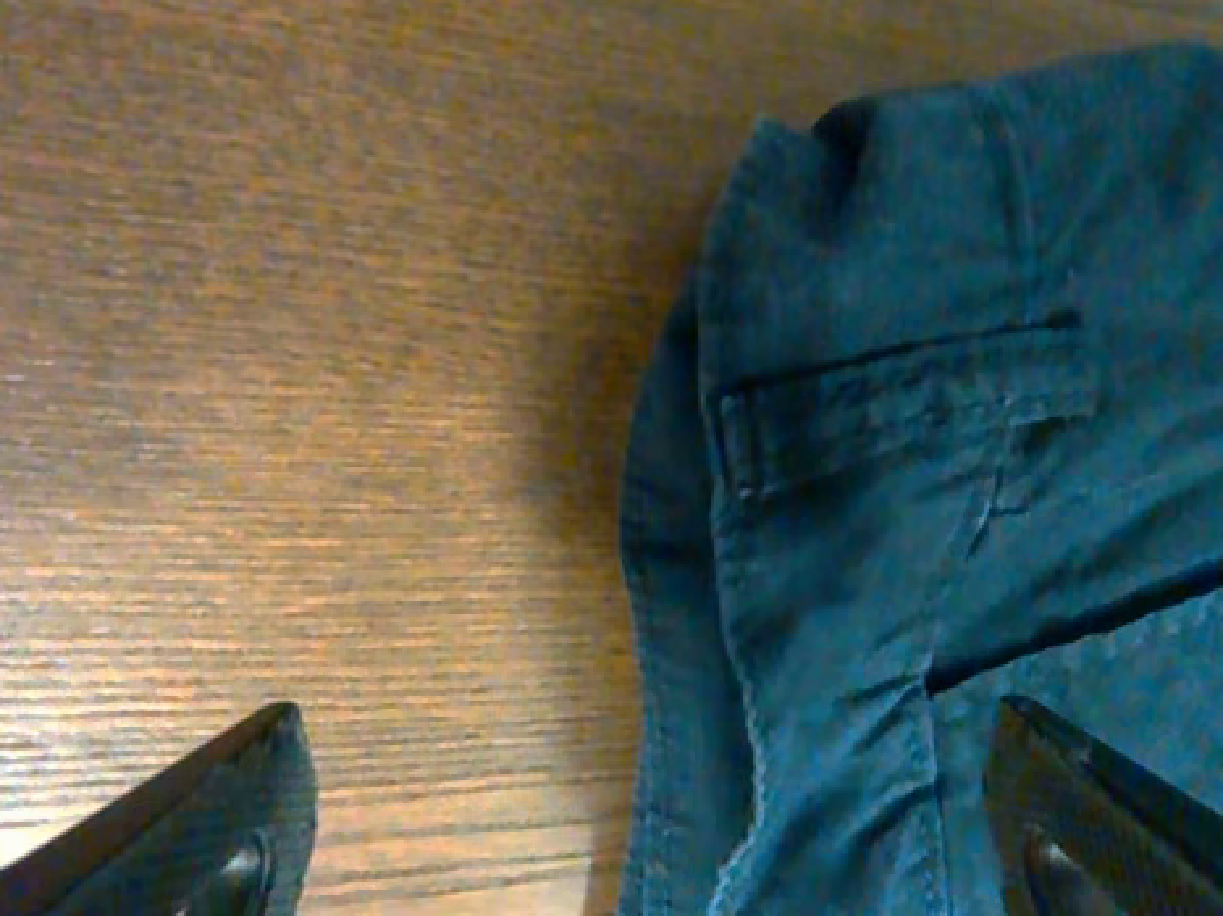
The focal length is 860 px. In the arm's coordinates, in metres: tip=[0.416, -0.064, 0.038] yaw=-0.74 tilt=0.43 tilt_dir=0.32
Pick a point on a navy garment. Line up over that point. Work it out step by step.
Navy garment: pixel (1064, 431)
Going straight down, the gripper lands at: (587, 620)
Gap right in the image: about 0.089 m
Gap up in the image: about 0.031 m
Image right, in the arm's axes = (cos(yaw), sin(yaw)) = (cos(-0.74), sin(-0.74)) = (0.738, -0.674)
Image up, in the arm's axes = (-sin(yaw), cos(yaw)) = (0.674, 0.738)
Move = gap right * image right + gap up * image up = 0.089 * (0.738, -0.674) + 0.031 * (0.674, 0.738) = (0.087, -0.037) m
New position = tip + move = (0.416, -0.064) + (0.087, -0.037) = (0.503, -0.101) m
Distance to move = sqrt(0.087^2 + (-0.037)^2) = 0.095 m
Already lined up (within 0.02 m)? 0.095 >= 0.02, so no
